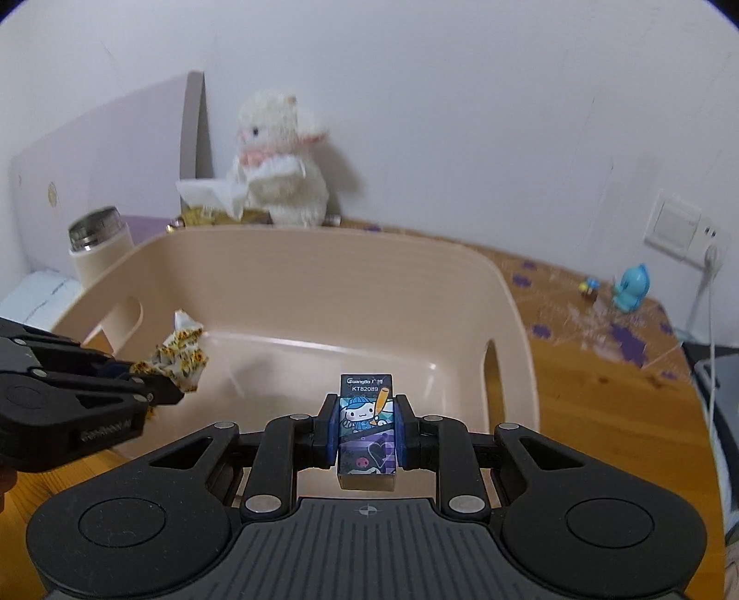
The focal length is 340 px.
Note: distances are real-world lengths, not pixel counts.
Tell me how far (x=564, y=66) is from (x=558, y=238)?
0.824 feet

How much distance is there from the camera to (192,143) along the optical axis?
1.647 ft

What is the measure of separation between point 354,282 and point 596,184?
0.372m

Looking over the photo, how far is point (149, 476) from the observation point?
0.057 meters

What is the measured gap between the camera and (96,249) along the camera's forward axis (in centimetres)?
21.3

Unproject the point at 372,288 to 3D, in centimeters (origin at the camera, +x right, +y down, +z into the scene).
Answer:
(0.1, -2.7, 27.2)

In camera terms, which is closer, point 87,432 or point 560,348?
point 87,432

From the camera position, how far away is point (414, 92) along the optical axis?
390mm

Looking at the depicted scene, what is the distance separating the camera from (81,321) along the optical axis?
18.6cm

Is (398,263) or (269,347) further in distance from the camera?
(269,347)

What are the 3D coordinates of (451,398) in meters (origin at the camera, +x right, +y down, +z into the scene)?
(0.064, 0.060, 0.266)

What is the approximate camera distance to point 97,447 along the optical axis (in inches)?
3.85

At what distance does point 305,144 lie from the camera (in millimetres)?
411

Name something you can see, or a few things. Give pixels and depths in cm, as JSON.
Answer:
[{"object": "small blue figurine", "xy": [630, 288], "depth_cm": 36.2}, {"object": "cartoon-printed box", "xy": [366, 429], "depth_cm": 11.6}, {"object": "wooden counter", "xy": [600, 393], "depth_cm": 27.8}]

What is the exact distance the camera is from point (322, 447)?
0.297 ft

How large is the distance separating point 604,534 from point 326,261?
0.251 meters

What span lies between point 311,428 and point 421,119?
0.450 meters

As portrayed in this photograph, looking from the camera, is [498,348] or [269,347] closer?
[498,348]
